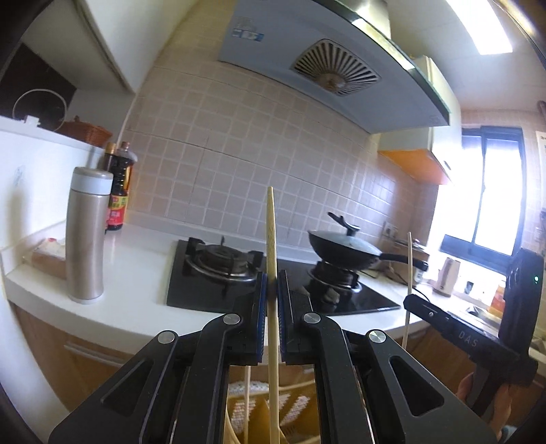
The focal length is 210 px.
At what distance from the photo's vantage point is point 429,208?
1174 millimetres

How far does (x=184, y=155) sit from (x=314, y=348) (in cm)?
81.2

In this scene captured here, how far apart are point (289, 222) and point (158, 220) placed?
0.56 meters

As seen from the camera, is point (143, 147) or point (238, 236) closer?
point (143, 147)

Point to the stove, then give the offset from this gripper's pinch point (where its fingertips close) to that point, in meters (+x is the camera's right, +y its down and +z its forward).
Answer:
(239, 270), offset (-0.090, 0.083, 0.421)

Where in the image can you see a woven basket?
(300,407)

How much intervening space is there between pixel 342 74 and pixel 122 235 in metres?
0.96

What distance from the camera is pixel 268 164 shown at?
0.85 meters

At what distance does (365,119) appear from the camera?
905 mm

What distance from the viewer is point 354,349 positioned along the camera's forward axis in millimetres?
62

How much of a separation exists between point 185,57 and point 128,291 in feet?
2.94

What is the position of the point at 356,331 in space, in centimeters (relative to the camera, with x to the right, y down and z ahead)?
(19.2, 23.8, 41.0)

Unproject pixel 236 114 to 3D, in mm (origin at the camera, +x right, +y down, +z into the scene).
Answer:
(-147, -459, 759)

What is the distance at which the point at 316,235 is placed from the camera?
2.284ft

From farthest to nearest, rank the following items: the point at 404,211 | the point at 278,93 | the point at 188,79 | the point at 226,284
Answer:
the point at 404,211
the point at 278,93
the point at 188,79
the point at 226,284

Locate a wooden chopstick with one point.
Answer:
(271, 239)

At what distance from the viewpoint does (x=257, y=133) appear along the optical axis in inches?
31.78

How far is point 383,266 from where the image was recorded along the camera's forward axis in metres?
1.13

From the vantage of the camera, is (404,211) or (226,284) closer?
(226,284)

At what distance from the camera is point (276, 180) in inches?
34.68
